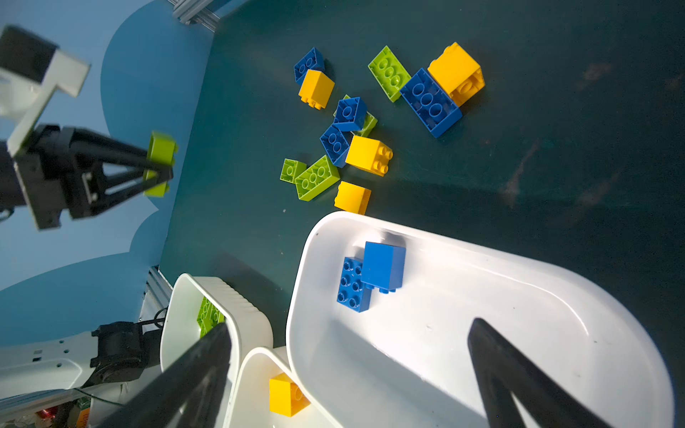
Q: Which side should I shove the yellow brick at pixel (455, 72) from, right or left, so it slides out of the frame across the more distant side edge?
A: right
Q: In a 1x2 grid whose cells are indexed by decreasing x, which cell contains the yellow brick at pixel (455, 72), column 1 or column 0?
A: column 0
